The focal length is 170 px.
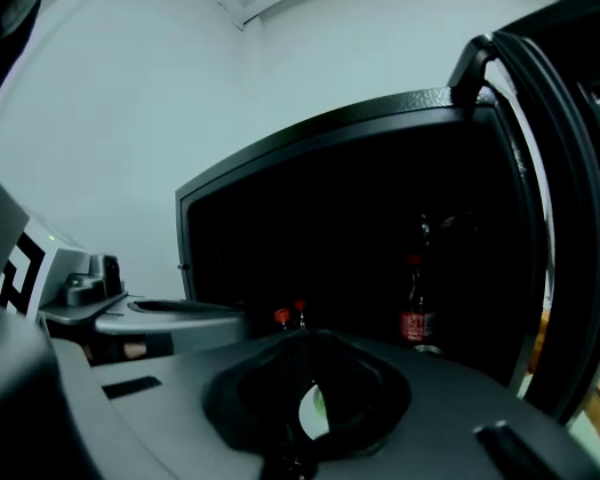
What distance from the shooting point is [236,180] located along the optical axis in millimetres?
169

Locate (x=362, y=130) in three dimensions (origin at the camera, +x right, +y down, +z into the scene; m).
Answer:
(0.045, -0.082, 0.113)

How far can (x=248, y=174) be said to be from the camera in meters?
0.161

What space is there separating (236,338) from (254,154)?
16.0cm

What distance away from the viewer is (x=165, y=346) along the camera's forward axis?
0.082 metres

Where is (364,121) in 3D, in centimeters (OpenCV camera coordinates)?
(4.7, -9.0, 11.2)

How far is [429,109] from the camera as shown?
8.8 cm

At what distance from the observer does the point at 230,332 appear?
11.1 centimetres

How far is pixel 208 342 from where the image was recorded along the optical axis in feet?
0.328

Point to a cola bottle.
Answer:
(415,316)

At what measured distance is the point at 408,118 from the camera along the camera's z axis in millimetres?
97

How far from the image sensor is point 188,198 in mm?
212

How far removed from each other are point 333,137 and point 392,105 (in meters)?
0.052
